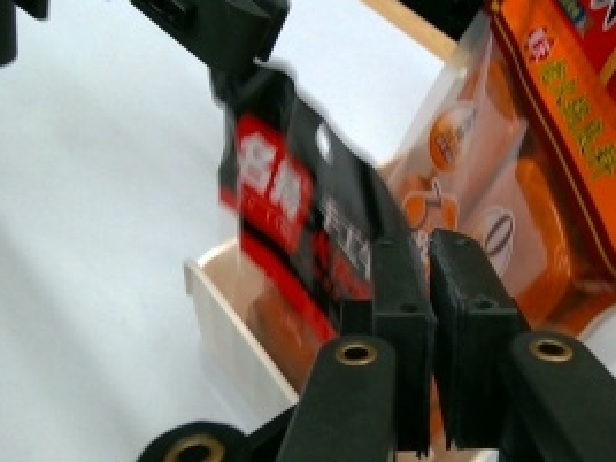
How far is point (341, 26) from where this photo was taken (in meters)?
0.49

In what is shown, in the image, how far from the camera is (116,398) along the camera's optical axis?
0.25m

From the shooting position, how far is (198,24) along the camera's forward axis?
5.92 inches

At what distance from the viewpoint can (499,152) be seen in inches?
7.50

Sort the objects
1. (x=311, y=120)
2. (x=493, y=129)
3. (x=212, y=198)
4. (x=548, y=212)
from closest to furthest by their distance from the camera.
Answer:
(x=311, y=120), (x=548, y=212), (x=493, y=129), (x=212, y=198)

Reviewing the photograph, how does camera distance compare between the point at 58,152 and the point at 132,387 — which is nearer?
the point at 132,387

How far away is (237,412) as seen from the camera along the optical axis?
250 millimetres

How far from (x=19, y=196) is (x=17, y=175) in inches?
0.68

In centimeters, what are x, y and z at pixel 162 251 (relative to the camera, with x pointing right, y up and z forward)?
(-8.3, -1.2, 30.4)

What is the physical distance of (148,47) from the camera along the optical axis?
42.5 centimetres

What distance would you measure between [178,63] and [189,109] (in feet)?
0.18

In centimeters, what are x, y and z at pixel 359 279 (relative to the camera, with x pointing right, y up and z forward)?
(1.4, -1.3, 13.5)

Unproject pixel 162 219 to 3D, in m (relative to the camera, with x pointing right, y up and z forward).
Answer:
(-0.087, 0.007, 0.318)

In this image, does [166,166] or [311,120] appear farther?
[166,166]

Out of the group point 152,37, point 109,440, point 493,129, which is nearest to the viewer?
point 493,129

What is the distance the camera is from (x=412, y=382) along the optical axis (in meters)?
0.07

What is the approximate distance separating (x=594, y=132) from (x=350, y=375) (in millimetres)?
130

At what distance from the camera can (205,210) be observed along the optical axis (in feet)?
1.07

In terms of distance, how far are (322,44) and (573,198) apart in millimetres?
361

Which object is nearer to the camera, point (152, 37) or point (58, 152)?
point (58, 152)

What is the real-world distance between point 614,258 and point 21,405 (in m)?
0.25

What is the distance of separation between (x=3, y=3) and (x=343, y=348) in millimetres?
213

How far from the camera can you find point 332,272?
150 mm
